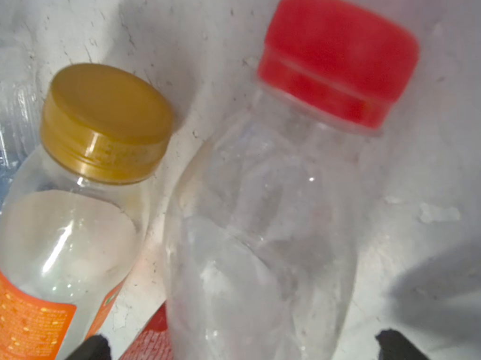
If the wrist camera were rolled a half turn about its viewing axis before the shot, which side of the red cap at x=332, y=61 would the orange-label bottle at x=24, y=323 appear on, right or left?
=> right
Sorting detections by x descending, would the red cap at x=332, y=61 come after or before an object sitting exactly at the image centre?
=> before
If the picture loses rows of pixels from its top, does the red cap at x=332, y=61 outlast the orange-label bottle at x=24, y=323?
=> no
Would the orange-label bottle at x=24, y=323 survive a crop that discards the right half of the image?
=> yes
